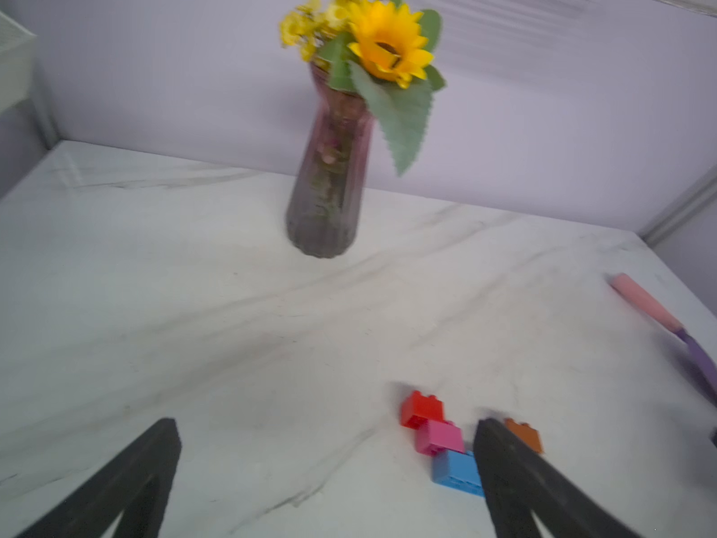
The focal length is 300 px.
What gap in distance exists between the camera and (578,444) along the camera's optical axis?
1.153 feet

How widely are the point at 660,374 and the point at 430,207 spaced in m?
0.39

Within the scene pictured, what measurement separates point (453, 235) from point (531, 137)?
8.37 inches

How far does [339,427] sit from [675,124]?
29.03 inches

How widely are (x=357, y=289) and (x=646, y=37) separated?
0.54 metres

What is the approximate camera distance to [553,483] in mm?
73

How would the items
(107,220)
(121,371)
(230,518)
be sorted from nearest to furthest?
1. (230,518)
2. (121,371)
3. (107,220)

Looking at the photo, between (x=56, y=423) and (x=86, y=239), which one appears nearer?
(x=56, y=423)

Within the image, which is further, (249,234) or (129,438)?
(249,234)

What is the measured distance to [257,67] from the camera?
432 mm

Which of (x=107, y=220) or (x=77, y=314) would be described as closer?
(x=77, y=314)

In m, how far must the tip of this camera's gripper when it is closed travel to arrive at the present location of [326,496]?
0.20

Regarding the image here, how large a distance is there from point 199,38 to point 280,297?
0.36 meters

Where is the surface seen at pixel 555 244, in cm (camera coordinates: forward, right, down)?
(60.9, 37.0, -4.5)

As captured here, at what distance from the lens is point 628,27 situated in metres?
0.46

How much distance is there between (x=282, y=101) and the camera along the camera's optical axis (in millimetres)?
469

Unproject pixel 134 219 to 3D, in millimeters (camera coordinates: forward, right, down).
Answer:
(375, -299, -62)

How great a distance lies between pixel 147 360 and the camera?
277 mm

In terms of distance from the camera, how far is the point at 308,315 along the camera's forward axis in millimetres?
358

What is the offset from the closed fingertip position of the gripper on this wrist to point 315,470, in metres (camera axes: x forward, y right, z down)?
(0.167, -0.029, 0.115)

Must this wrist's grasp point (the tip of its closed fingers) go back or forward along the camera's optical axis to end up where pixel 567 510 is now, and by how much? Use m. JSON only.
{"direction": "back", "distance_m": 0.029}

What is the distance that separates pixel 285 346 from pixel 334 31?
0.917ft

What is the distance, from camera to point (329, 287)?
0.39 m

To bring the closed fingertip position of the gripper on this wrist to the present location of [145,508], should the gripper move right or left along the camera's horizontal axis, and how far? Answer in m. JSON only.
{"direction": "left", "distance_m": 0.048}

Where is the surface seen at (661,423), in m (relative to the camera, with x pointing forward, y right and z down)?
(0.403, 0.364, 0.175)

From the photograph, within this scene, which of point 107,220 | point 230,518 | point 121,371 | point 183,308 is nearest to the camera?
point 230,518

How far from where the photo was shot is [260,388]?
291 mm
